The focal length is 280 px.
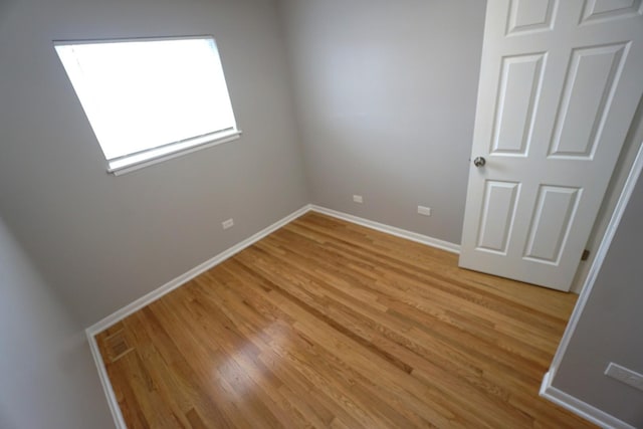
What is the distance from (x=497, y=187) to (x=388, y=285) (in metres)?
1.11

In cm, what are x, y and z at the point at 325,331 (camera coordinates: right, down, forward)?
(3, 83, 199)

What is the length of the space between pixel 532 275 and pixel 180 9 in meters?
3.44

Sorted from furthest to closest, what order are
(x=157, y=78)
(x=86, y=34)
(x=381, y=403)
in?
(x=157, y=78), (x=86, y=34), (x=381, y=403)

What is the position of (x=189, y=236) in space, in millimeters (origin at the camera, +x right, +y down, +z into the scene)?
(-1271, 213, 2670)

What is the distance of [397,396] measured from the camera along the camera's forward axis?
1541 mm

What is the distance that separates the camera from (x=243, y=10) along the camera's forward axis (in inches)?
101

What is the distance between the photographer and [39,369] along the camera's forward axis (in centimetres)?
100

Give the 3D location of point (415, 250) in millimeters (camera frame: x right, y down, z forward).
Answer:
(912, 351, 2695)

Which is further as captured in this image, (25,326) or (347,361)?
(347,361)

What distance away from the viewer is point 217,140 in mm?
2664

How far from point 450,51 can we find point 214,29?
1.96 meters

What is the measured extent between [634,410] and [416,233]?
1776 millimetres

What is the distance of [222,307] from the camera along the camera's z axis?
2322mm

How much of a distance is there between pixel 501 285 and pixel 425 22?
6.80 ft

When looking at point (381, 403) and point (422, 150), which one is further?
point (422, 150)

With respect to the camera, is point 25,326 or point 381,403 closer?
point 25,326

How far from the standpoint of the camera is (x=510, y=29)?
162 cm

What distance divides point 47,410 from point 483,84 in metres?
2.60

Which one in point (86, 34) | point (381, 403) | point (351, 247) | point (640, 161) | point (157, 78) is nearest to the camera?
point (640, 161)

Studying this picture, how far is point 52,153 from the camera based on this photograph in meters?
1.86

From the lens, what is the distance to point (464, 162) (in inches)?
88.7

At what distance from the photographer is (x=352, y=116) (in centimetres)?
279
